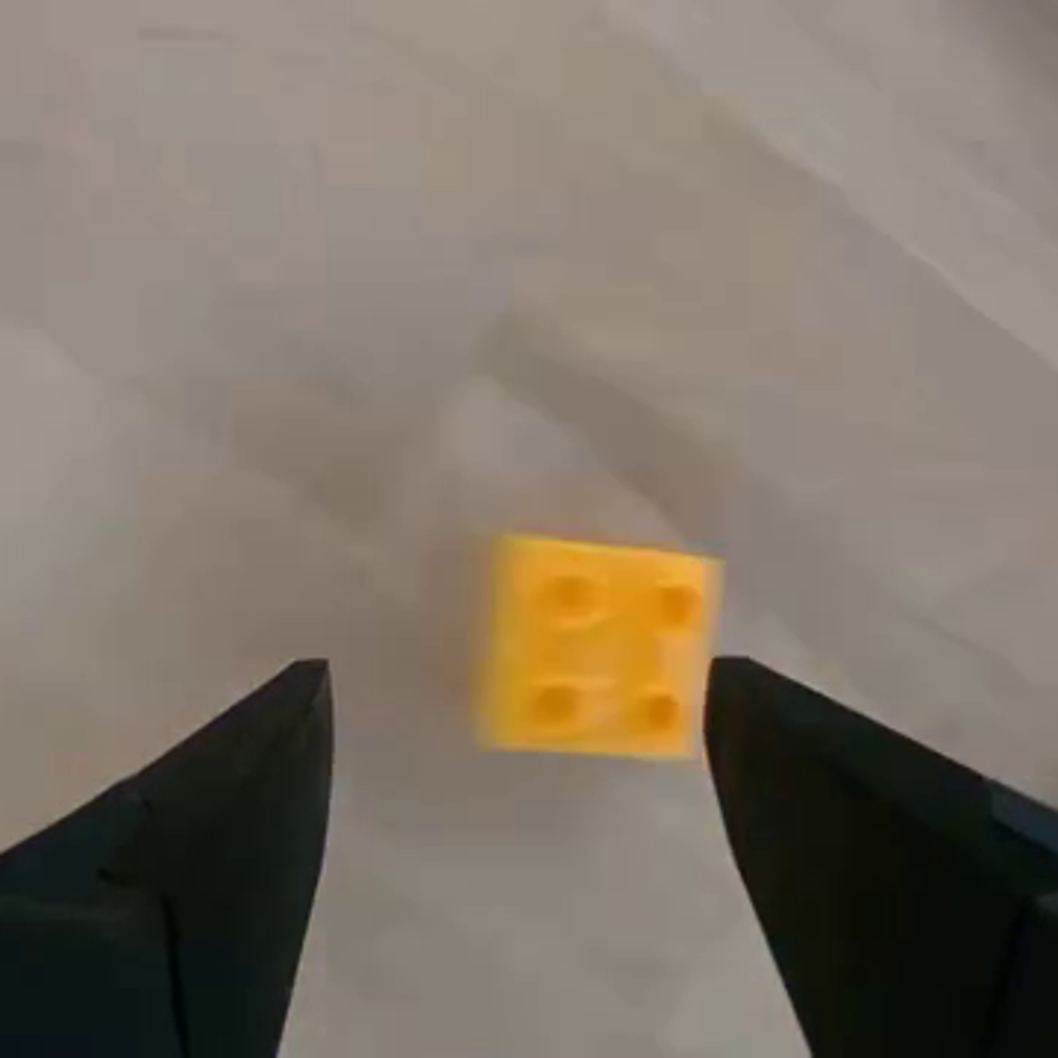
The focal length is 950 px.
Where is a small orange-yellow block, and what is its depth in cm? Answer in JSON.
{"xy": [601, 606], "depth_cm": 13.5}
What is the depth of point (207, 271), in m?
0.143
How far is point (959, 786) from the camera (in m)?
0.073
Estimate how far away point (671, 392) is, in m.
0.154
